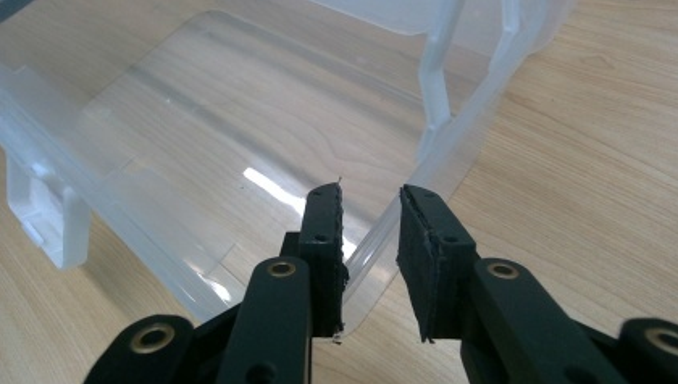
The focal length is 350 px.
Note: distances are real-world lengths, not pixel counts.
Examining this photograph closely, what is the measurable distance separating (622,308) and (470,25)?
0.740ft

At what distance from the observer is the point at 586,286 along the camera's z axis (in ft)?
0.593

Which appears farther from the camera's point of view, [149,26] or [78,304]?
[149,26]

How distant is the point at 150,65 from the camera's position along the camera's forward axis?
324mm

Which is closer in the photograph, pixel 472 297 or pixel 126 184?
pixel 472 297

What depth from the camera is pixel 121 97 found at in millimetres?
309

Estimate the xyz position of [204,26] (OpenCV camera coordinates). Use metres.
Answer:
(-0.131, -0.161, 0.340)

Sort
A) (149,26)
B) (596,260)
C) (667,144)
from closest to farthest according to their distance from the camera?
1. (596,260)
2. (667,144)
3. (149,26)

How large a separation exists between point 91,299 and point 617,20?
419mm

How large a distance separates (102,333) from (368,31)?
0.292m

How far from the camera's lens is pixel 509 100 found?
9.58 inches

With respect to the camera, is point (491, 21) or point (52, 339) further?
point (491, 21)

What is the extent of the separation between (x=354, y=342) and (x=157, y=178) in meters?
0.183

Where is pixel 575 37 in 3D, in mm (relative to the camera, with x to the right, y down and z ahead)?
(178, -116, 261)

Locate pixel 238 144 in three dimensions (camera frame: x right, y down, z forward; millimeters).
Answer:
(-75, -35, 262)

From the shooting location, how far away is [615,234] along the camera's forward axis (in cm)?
19.0

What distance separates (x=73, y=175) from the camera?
151 millimetres

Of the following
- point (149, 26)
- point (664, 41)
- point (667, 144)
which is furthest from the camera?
point (149, 26)

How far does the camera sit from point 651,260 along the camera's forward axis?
18.2 cm

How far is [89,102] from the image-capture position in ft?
1.026

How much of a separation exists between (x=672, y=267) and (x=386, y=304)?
0.148m

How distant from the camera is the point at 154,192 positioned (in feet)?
0.829

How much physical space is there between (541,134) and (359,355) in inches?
7.01
